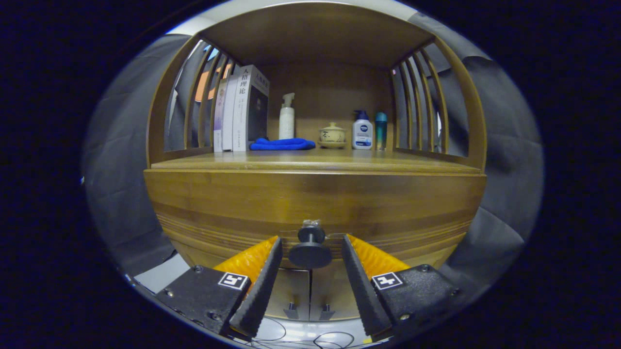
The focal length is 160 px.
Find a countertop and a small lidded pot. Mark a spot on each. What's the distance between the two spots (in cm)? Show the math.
Countertop: at (315, 162), depth ~ 14.4 cm
Small lidded pot: at (332, 134), depth ~ 40.0 cm
Gap across the image ~ 12.4 cm
Depth gap = 40.0 - 14.4 = 25.6 cm
Straight-line distance = sqrt(gap across the image**2 + depth gap**2) = sqrt(12.4**2 + 25.6**2) = 28.4 cm
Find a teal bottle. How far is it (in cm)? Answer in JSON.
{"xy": [381, 130], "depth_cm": 44.4}
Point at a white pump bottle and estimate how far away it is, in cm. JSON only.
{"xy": [286, 118], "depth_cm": 41.1}
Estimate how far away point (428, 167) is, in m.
0.138
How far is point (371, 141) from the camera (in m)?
0.434
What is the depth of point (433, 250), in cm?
15.3
